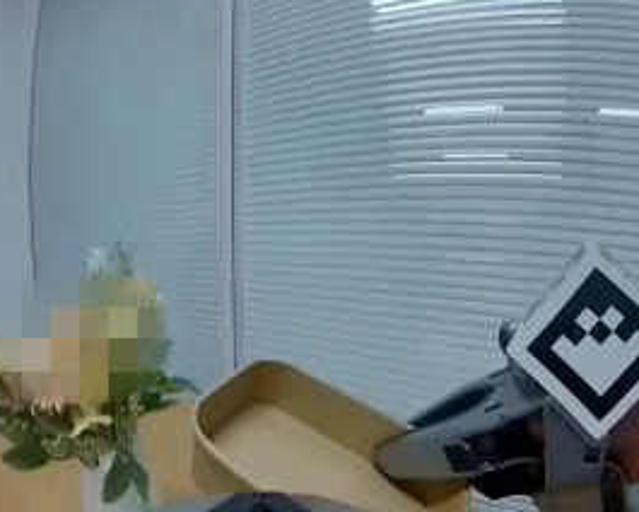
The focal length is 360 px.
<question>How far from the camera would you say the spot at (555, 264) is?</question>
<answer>About 0.615 m from the camera.</answer>
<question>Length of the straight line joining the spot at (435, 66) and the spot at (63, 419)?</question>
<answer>Approximately 0.799 m.</answer>
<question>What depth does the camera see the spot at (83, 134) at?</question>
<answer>1.125 m from the camera.</answer>
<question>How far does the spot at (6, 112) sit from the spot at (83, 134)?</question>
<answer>0.638 m</answer>
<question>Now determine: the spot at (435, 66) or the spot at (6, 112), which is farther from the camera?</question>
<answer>The spot at (6, 112) is further.</answer>
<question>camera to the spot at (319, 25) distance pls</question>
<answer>About 0.778 m.</answer>
